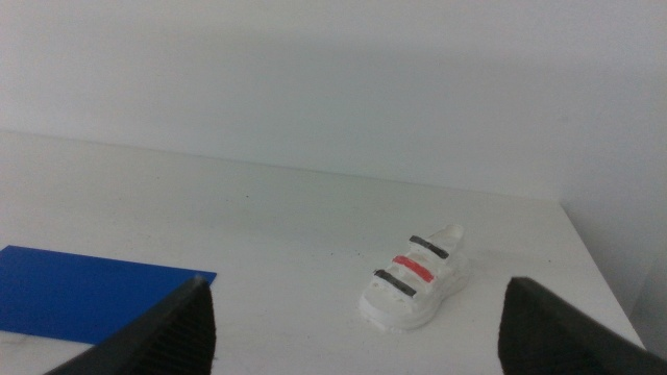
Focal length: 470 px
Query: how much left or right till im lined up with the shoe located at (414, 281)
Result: The horizontal offset in the image from the tool tip to the shoe located at (414, 281) is 0.058 metres to the right.
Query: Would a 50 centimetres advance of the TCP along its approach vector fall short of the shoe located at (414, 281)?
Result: no
